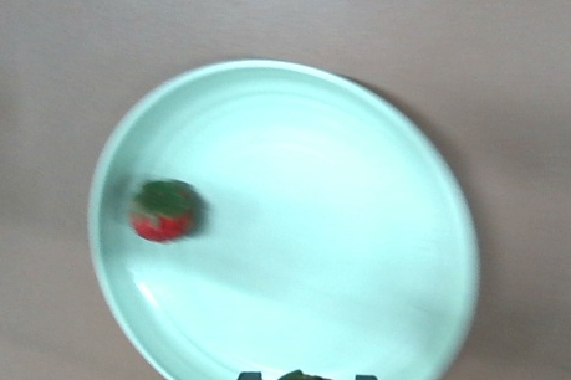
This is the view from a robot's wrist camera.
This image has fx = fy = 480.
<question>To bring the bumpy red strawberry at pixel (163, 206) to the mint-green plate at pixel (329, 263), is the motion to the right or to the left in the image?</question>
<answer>Right</answer>
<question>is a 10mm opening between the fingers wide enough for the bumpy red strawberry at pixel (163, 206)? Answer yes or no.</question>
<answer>No</answer>
